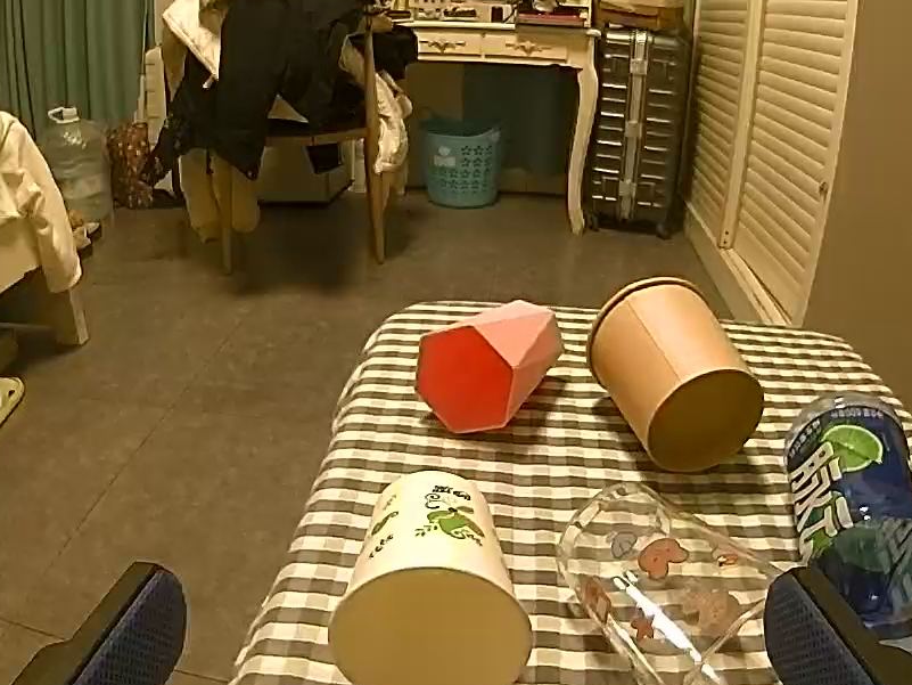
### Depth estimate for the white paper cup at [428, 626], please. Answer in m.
Approximately 0.229 meters.

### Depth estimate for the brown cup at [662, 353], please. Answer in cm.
Depth: 37.3 centimeters.

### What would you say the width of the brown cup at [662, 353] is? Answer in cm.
It measures about 7.2 centimeters.

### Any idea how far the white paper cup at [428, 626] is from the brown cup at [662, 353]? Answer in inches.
roughly 8.2 inches

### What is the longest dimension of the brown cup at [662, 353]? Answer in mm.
About 118 millimeters.

